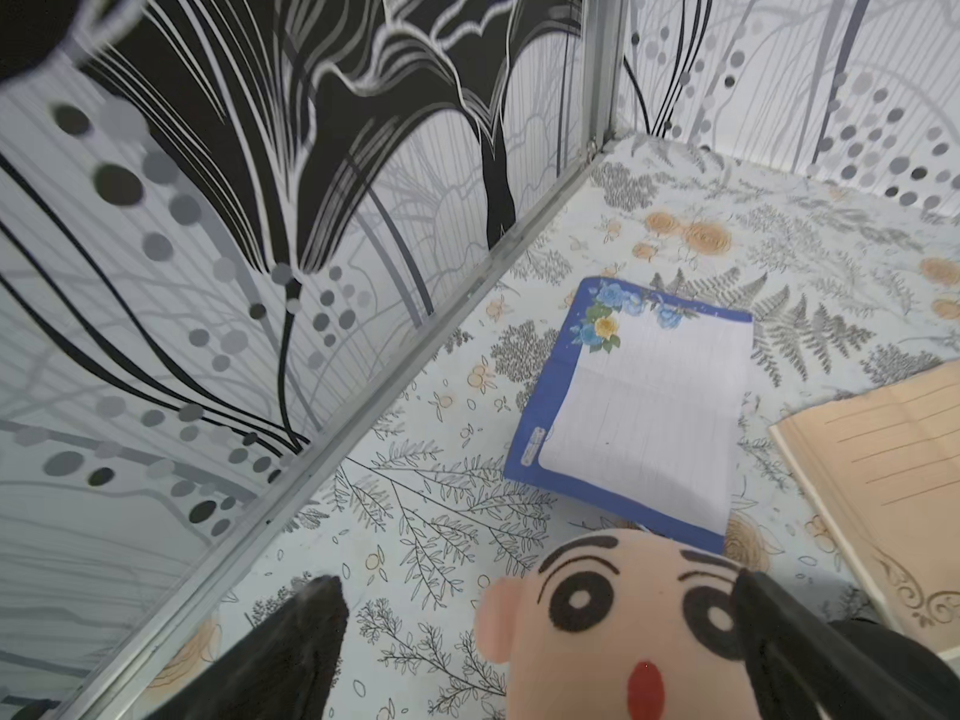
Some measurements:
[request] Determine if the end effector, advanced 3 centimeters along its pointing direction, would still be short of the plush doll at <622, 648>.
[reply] No.
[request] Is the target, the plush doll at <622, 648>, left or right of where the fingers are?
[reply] Right.
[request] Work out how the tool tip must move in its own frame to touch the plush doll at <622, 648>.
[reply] 2.9 centimeters to the right, 4.7 centimeters down and 1.4 centimeters forward.
